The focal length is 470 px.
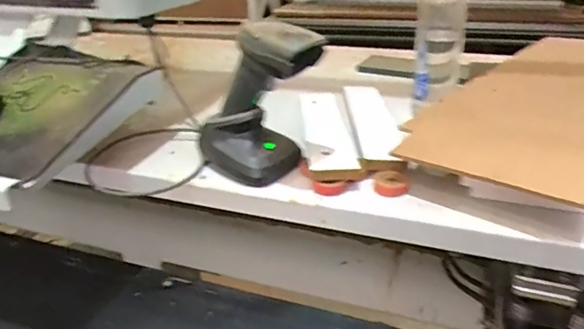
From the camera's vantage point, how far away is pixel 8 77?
1.837ft

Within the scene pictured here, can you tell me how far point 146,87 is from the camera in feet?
1.897

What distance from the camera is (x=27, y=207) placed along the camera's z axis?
85.7cm

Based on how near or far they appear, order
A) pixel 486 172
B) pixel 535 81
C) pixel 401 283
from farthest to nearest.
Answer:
pixel 401 283 > pixel 535 81 > pixel 486 172

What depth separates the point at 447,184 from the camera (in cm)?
50.7

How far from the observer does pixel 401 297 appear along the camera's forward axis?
0.847 m

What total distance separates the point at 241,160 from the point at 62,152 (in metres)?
0.183

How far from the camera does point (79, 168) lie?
0.526 m

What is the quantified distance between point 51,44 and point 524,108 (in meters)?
0.623

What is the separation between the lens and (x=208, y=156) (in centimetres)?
56.1

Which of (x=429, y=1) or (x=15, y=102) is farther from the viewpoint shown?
(x=429, y=1)

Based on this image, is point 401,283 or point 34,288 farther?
point 401,283

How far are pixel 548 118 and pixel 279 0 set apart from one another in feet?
5.444

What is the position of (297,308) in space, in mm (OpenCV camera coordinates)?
(6, 163, 533)

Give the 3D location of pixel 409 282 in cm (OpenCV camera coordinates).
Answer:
(20.8, 20.8, 83.1)

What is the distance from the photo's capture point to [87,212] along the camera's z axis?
3.120 ft

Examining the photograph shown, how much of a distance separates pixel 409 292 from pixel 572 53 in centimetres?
47.2

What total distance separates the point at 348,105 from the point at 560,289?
348mm

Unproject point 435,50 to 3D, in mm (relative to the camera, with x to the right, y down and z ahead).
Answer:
(190, -150, 621)

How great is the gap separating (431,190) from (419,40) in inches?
9.03

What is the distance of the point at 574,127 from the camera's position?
0.511m

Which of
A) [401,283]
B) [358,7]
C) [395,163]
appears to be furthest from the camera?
[358,7]

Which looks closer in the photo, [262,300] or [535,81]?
[262,300]
